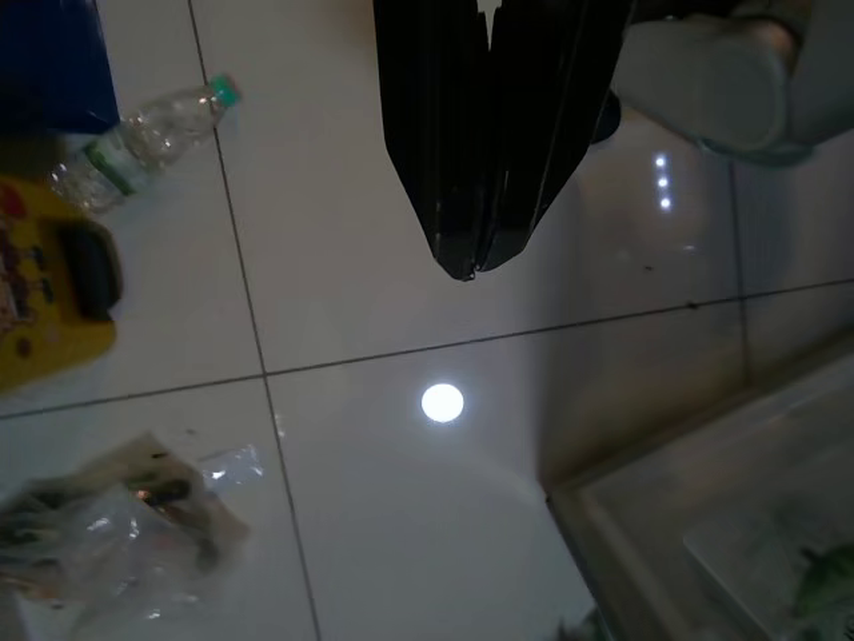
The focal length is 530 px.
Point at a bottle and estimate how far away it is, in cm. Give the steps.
Pixel: (116, 166)
Edges: (66, 201), (231, 83)
Size in pixels = sqrt((231 - 66)^2 + (201 - 83)^2) = 203 px
Physical size ≈ 20.6 cm
Depth = focal length * physical size / size in pixels = 530 * 20.6 / 203 = 53.8 cm
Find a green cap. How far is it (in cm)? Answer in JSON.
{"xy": [220, 83], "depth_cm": 54.2}
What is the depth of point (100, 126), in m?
0.554
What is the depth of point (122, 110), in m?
0.552
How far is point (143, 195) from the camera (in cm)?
56.5
